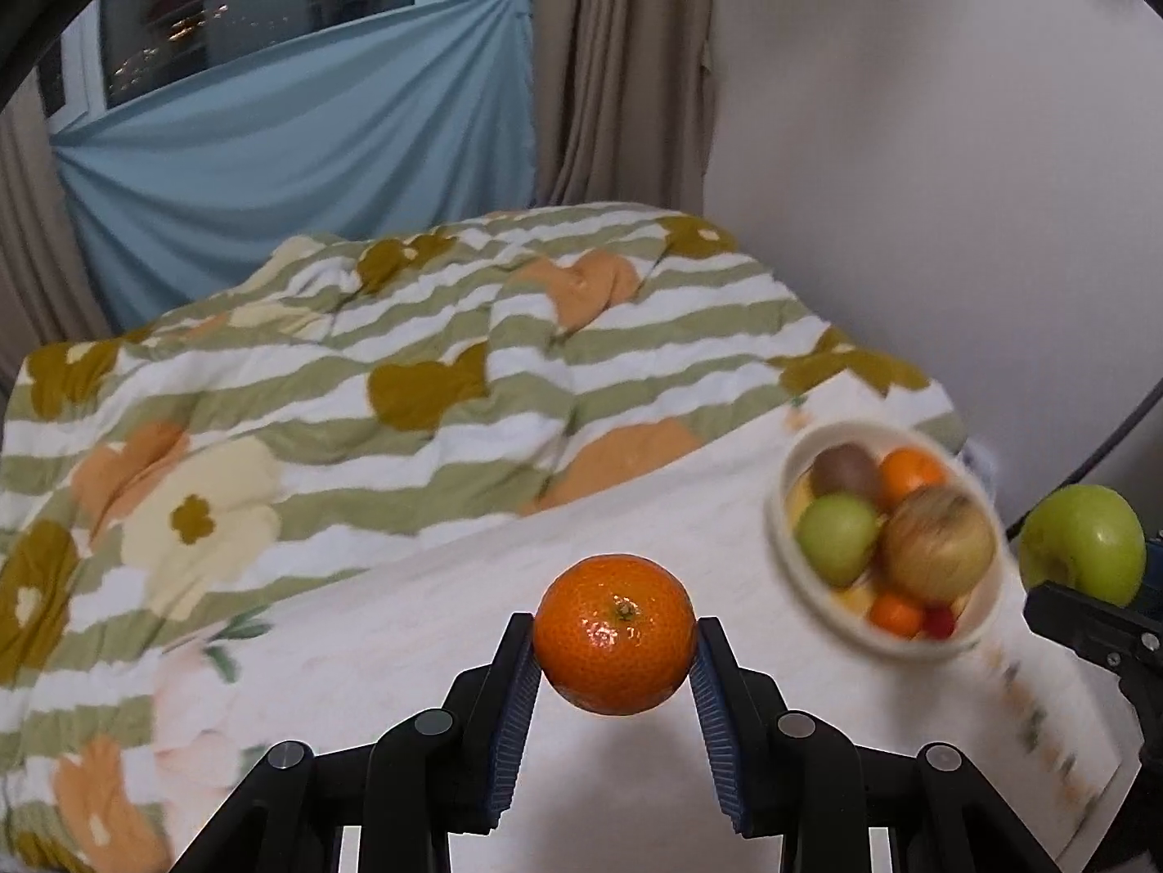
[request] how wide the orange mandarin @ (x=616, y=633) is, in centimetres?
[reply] About 3.5 cm, judging by the image.
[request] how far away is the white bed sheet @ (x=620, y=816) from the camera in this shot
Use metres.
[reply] I'd estimate 0.227 m.
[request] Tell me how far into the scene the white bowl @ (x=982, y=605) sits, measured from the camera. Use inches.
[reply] Around 11.3 in.
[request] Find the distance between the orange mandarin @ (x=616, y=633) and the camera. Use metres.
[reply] The camera is 0.096 m from the orange mandarin @ (x=616, y=633).
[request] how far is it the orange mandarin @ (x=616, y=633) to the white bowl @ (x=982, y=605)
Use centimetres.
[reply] About 32.6 cm.
